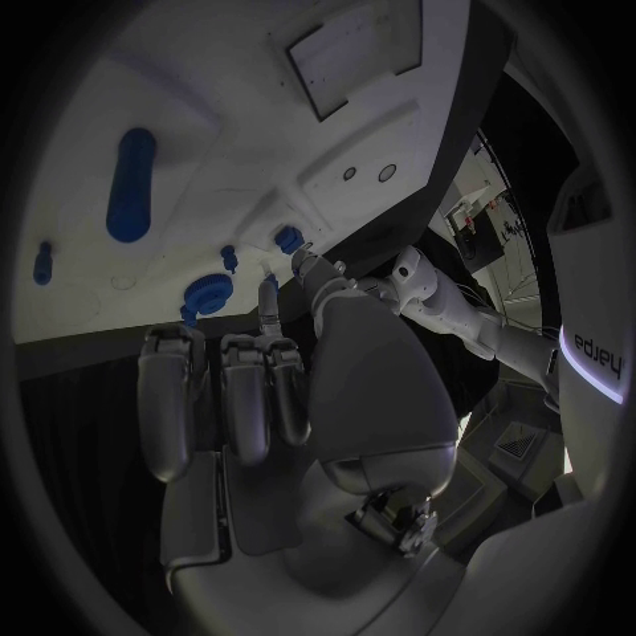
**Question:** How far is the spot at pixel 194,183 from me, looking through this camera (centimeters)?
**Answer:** Roughly 8.6 cm from the viewpoint.

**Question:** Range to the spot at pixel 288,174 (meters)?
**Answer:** 0.122 m from the camera.

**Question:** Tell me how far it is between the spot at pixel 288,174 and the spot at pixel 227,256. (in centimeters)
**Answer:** That's roughly 8.4 cm.

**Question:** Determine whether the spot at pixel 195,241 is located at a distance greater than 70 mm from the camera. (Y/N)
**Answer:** Y

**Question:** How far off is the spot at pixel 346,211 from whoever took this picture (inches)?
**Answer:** It's 7.7 in away.

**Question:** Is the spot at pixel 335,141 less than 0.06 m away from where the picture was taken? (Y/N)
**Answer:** N

